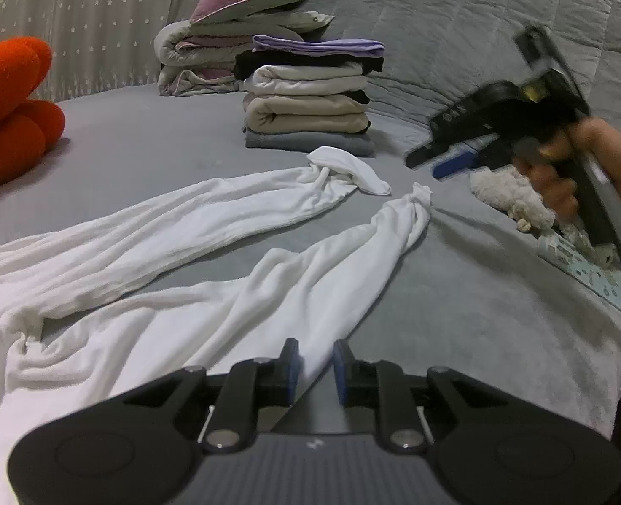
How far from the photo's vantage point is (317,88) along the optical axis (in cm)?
43.3

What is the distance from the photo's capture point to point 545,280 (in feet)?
0.882

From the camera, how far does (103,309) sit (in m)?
0.157

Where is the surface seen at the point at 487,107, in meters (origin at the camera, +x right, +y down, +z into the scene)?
(0.130, -0.110, 0.188)

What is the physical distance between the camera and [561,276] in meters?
0.283

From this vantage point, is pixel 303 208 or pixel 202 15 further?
pixel 202 15

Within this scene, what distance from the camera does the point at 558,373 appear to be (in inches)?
6.56

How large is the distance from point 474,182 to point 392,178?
0.470 ft

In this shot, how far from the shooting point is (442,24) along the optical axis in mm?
656

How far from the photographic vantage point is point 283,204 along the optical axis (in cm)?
30.5

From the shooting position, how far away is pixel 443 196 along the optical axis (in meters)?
0.402

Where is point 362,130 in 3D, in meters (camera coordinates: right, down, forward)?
(0.083, -0.199, 0.480)

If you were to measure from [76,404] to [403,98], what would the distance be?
924 millimetres

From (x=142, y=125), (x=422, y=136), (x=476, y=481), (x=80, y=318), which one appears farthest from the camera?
(x=422, y=136)

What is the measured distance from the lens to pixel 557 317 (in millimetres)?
220

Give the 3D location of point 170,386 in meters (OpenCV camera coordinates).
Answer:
(-0.042, 0.039, 0.081)

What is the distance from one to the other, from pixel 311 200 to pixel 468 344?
0.210 meters

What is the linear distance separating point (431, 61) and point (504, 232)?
0.625 meters

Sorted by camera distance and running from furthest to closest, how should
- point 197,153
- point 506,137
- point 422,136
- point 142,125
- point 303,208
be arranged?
point 422,136
point 142,125
point 197,153
point 303,208
point 506,137

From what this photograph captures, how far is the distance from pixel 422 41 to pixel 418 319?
87.0 cm

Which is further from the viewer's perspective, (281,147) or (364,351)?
(281,147)

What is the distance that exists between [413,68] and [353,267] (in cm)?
79.9
